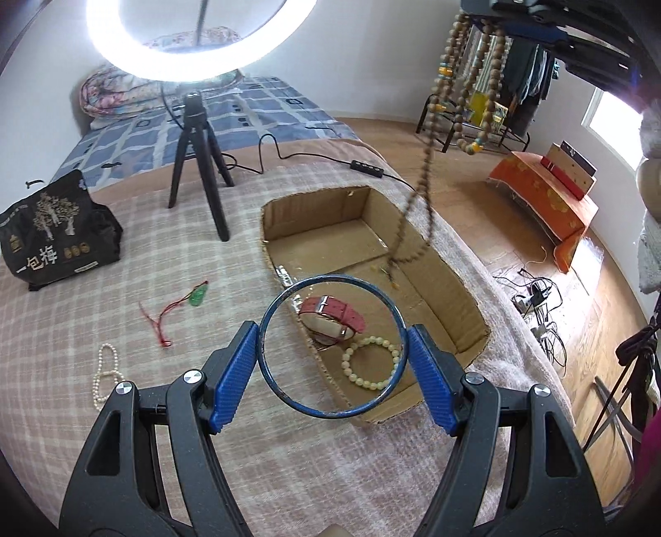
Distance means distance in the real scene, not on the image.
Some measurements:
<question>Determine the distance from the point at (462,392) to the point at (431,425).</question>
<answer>0.205 m</answer>
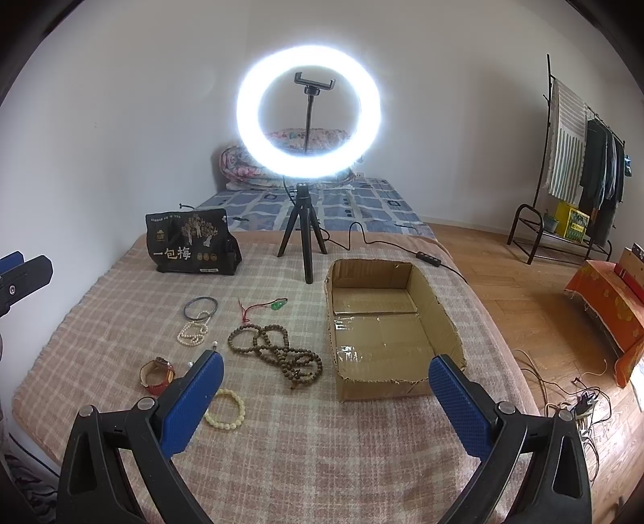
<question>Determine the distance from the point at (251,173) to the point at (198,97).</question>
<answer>0.516 m</answer>
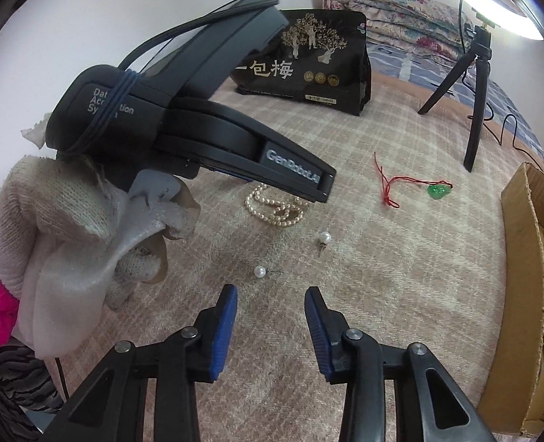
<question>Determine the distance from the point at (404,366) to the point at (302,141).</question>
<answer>0.237 m</answer>
